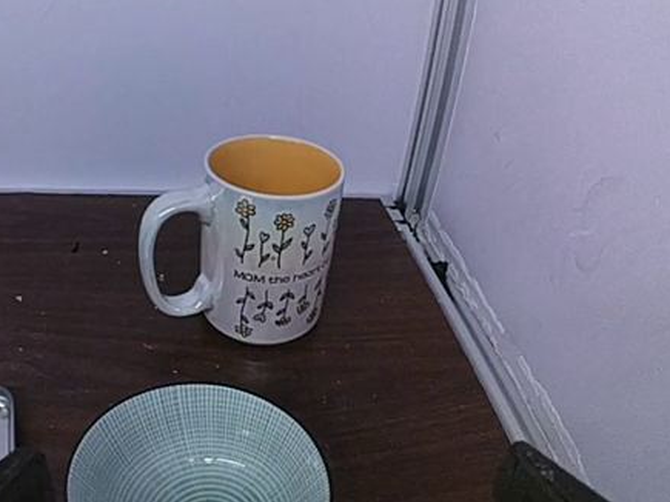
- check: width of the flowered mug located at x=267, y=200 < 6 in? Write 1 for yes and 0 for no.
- 1
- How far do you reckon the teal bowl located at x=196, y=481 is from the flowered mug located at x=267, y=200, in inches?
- 6.0 in
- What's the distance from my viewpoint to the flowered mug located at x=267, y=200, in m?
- 0.283 m
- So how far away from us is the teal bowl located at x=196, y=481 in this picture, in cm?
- 23.2 cm
